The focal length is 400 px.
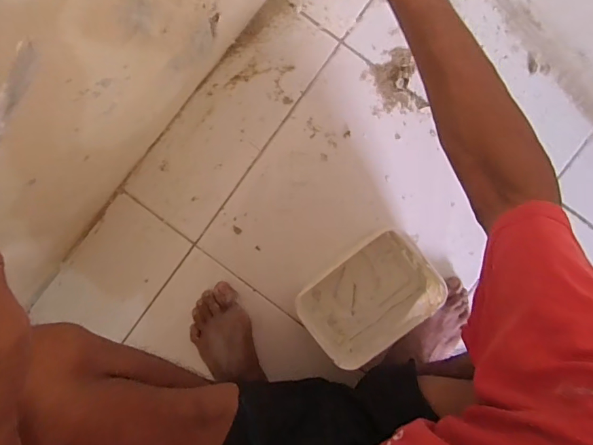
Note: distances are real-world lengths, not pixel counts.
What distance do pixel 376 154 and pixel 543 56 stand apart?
297 millimetres

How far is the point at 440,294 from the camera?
0.589 meters

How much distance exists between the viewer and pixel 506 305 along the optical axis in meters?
0.294

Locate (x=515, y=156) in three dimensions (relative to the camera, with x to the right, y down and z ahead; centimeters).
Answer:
(18.4, -5.6, 34.2)

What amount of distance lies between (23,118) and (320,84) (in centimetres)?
41.6

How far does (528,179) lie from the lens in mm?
341

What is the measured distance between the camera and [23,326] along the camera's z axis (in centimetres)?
18.7

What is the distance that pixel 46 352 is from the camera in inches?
10.99

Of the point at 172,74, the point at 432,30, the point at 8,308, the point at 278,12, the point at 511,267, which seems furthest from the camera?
the point at 278,12

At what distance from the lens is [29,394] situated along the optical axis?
249 millimetres

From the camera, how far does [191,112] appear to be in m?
0.654

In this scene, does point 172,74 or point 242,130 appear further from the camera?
point 242,130

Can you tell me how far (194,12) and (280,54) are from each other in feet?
0.609

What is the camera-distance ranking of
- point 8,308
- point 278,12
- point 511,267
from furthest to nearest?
1. point 278,12
2. point 511,267
3. point 8,308

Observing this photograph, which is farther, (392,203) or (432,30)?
(392,203)

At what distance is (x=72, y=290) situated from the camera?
0.684 m

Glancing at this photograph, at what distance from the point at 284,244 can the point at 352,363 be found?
0.684 ft

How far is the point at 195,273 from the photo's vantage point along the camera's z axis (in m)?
0.671

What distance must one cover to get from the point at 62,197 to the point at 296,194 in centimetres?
33.9

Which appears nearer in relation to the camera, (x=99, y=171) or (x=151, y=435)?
(x=151, y=435)

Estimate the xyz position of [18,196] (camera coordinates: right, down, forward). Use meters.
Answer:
(-0.314, -0.030, 0.445)

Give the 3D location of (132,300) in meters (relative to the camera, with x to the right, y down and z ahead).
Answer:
(-0.283, 0.133, 0.687)

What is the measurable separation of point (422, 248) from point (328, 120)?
25.6cm
